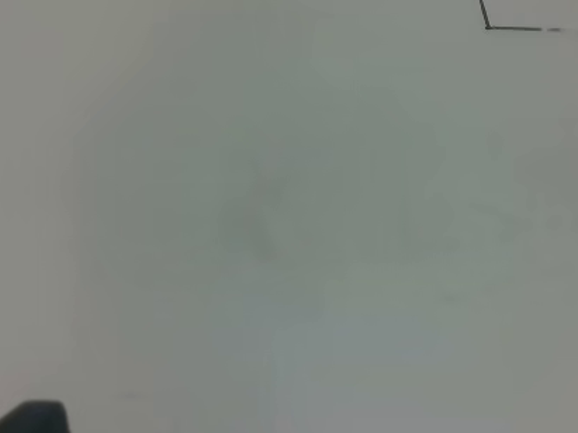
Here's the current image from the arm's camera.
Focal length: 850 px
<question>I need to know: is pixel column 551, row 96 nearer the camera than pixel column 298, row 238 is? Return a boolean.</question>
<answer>false</answer>
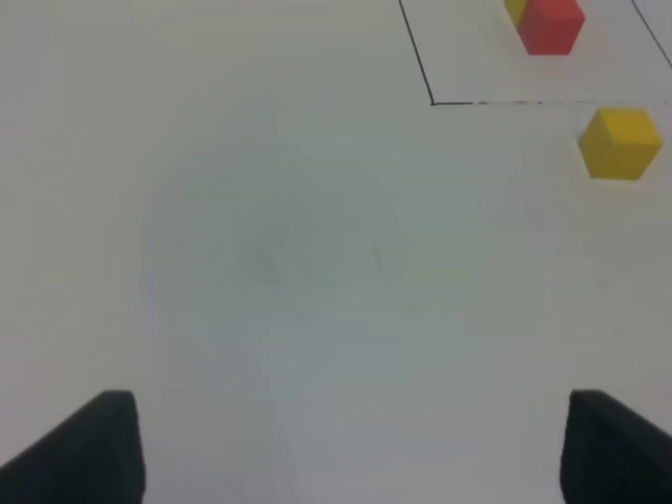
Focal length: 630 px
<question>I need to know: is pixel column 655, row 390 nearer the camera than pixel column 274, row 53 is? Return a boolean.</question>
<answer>true</answer>
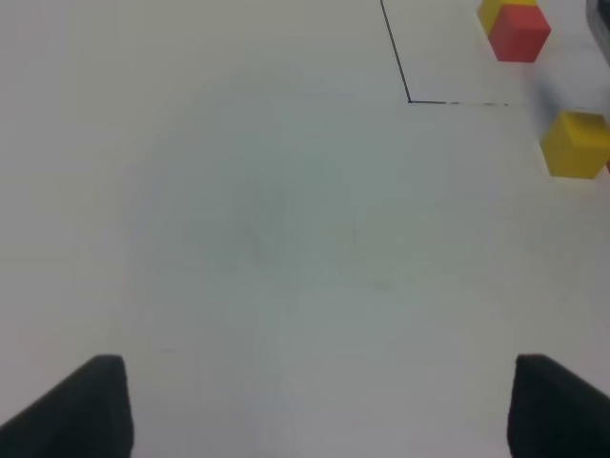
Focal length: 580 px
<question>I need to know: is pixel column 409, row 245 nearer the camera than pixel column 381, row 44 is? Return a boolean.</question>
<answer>true</answer>
